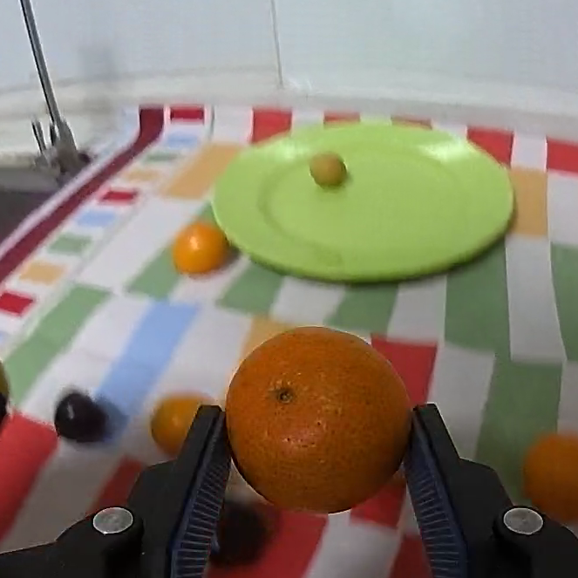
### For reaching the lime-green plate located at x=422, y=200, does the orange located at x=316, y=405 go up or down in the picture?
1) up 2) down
1)

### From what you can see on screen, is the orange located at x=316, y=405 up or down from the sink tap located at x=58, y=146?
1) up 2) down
2)

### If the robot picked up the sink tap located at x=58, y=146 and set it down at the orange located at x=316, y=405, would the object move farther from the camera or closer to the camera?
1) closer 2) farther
1)

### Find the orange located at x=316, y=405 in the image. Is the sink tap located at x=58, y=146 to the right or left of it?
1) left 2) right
1)

